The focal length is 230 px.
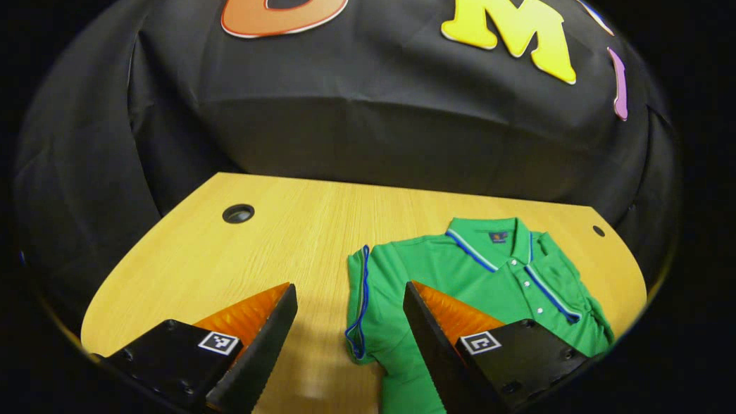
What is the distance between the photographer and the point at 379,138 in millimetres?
366

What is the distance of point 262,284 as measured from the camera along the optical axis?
7.88 inches

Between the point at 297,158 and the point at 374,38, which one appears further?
the point at 297,158

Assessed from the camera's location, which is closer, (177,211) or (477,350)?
(477,350)

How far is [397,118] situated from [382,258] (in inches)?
9.88

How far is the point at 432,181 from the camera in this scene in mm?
416

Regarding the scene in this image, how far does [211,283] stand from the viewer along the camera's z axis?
0.183 meters

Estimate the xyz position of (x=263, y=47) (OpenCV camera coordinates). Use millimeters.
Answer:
(-172, -306, 256)

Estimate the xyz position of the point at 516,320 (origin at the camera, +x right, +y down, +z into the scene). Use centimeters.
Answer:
(16.4, 14.2, 17.5)

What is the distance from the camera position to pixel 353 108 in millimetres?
334

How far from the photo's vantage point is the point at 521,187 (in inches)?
16.59

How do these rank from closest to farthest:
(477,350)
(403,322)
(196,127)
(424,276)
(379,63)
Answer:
(477,350), (403,322), (424,276), (379,63), (196,127)

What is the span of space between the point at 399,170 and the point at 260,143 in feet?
0.871

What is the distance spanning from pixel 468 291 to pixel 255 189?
0.366 m

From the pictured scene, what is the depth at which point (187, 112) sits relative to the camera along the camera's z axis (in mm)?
302

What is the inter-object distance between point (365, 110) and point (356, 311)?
32.5cm

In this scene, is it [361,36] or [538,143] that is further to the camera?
[538,143]

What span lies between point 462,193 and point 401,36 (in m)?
0.355

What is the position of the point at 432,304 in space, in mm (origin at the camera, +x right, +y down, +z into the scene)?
(39, 65, 117)

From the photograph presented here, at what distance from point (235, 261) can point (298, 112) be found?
0.920 feet

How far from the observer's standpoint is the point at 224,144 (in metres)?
0.359

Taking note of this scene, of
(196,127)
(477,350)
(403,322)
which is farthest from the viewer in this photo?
(196,127)

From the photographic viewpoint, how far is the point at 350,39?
26.2 centimetres
